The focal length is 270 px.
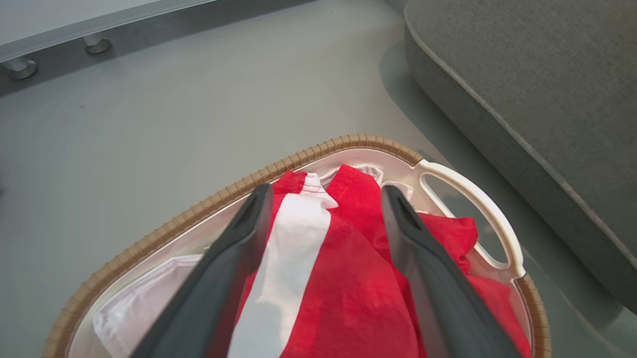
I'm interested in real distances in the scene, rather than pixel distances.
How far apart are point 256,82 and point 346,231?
328 millimetres

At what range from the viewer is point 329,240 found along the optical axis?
0.642 ft

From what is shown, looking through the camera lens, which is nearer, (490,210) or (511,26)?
(490,210)

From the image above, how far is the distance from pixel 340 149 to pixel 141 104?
0.325 meters

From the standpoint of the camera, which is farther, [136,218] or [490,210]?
[136,218]

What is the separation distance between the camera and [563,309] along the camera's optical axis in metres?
0.350

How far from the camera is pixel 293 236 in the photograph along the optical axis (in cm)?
19.5

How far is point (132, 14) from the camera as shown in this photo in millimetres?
369

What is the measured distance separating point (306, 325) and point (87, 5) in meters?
0.450

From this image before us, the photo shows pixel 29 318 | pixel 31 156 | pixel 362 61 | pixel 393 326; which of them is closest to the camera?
pixel 393 326

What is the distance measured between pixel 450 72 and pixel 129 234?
0.437 metres

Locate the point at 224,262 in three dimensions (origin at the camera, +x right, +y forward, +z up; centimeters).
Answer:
(-2.4, 7.2, -2.2)

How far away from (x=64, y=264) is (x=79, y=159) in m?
0.131

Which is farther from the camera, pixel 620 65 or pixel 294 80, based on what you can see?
pixel 294 80

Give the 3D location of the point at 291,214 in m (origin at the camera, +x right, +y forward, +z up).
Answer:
(-0.018, 0.193, -0.025)

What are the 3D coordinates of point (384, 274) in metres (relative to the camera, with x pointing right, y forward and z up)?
(0.045, 0.182, -0.064)

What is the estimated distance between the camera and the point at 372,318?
17.4 centimetres

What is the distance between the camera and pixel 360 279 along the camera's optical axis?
183 millimetres

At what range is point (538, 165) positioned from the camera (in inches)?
12.09

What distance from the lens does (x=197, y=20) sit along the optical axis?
0.476 meters

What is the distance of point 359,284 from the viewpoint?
0.182m

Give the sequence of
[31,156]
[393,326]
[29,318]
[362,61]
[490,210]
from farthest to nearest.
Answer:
[362,61]
[31,156]
[29,318]
[490,210]
[393,326]

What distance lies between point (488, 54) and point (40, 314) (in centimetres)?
55.4
